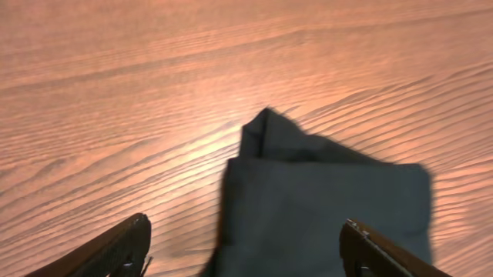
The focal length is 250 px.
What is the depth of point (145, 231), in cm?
9.2
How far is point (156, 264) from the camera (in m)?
0.237
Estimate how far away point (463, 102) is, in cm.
32.7
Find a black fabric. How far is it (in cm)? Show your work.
Position in the image: (303, 184)
Edge pixels: (223, 193), (430, 193)
Size in the image = 430 - 223 = 207 px
Physical size ~ 22.4 cm
Depth = focal length * physical size / size in the image = 250 * 22.4 / 207 = 27.1 cm
